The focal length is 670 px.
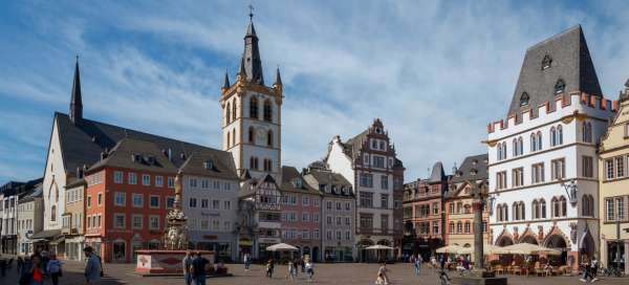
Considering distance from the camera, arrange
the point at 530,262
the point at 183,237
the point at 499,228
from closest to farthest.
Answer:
1. the point at 183,237
2. the point at 530,262
3. the point at 499,228

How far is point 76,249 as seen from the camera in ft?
250

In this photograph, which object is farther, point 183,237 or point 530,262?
point 530,262

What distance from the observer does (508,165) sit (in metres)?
63.0

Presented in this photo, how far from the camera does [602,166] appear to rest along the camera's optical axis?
55125 mm

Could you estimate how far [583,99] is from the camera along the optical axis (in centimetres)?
5488

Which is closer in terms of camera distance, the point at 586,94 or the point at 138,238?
the point at 586,94

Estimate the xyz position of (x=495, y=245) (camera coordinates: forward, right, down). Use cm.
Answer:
(6181, 1681, 960)

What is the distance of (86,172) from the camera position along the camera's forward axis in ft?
247

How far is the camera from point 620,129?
5375cm

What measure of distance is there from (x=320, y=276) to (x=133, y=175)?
32.5 metres

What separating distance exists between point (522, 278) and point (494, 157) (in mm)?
20251

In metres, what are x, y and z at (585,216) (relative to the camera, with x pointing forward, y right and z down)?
(54.31, 22.13, 6.04)

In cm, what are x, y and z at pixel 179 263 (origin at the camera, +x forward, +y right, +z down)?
(4288, -868, 781)

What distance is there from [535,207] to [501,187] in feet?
18.7

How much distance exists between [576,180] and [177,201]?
3181 centimetres

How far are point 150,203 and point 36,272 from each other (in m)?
57.2

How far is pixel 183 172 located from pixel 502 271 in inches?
1524

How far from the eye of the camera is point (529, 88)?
6291 cm

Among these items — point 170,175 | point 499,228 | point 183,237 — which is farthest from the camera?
point 170,175

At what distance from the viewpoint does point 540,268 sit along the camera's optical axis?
51.4 metres

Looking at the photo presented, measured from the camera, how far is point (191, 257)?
94.4 ft
